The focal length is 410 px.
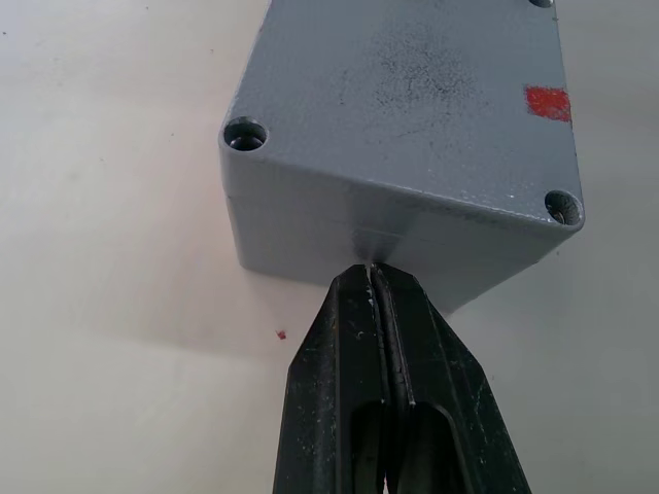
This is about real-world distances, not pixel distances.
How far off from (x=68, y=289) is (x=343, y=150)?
0.314 feet

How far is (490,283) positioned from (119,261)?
105 millimetres

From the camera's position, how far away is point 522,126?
0.270 ft

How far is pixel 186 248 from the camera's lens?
127 millimetres

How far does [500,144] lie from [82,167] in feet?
0.427

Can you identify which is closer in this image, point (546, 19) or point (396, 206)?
point (396, 206)

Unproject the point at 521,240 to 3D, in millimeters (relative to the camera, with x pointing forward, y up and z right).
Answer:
(76, 1, 36)

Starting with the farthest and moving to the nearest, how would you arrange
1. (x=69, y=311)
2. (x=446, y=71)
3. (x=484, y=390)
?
(x=69, y=311) > (x=446, y=71) > (x=484, y=390)

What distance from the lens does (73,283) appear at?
0.388 feet

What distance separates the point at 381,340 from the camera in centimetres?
7.0

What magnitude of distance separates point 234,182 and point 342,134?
0.022 m

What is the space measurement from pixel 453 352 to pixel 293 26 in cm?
7.3

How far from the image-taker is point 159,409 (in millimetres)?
107

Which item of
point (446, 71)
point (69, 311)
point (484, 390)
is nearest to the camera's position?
point (484, 390)

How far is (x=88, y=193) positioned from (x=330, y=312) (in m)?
0.100

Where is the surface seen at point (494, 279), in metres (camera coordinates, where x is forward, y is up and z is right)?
(0.092, -0.008, 0.037)

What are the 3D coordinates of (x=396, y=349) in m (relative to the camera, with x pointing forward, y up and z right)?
(0.066, -0.017, 0.011)

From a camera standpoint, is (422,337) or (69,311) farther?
(69,311)

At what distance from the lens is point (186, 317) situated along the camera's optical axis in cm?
11.8

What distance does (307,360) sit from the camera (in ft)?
0.217

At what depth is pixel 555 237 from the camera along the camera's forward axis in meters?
0.074

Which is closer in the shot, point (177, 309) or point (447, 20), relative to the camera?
point (447, 20)

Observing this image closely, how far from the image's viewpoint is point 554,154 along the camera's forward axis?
80 millimetres
